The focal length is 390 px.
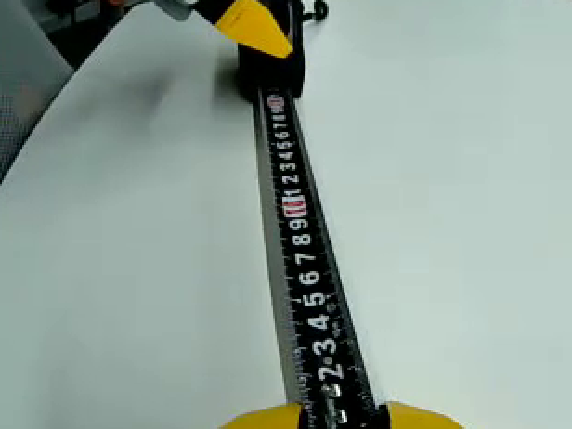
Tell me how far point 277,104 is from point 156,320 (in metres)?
0.15

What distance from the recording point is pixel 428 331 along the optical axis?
0.14 meters

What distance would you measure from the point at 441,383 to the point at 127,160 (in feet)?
0.70

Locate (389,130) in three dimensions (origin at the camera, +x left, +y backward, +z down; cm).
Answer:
(-6.3, -23.6, -5.2)

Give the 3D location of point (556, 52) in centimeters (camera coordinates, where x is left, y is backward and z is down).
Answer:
(-29.8, -34.0, -18.6)

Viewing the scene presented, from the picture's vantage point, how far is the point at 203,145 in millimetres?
237

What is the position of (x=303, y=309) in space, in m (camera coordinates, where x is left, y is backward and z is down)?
(-0.006, -0.139, 0.034)

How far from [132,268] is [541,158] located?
24.5cm

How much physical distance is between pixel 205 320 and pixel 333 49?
0.27m

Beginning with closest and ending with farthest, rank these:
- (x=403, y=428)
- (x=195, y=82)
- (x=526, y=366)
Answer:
1. (x=403, y=428)
2. (x=526, y=366)
3. (x=195, y=82)

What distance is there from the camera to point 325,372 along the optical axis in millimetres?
118

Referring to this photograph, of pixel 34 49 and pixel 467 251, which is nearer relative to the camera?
pixel 467 251

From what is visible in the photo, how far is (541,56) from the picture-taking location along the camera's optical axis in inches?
12.90

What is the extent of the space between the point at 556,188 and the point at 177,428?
23.0 cm

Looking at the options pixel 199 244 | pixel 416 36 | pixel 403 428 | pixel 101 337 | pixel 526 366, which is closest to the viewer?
pixel 403 428

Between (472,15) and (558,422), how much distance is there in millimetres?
474

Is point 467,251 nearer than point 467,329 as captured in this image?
No

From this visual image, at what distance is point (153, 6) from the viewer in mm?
512

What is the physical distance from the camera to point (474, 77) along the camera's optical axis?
28.7 centimetres

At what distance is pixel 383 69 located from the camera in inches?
11.65

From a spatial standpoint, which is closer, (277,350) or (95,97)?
(277,350)

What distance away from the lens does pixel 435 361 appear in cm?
13.4

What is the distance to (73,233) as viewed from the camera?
0.636 feet
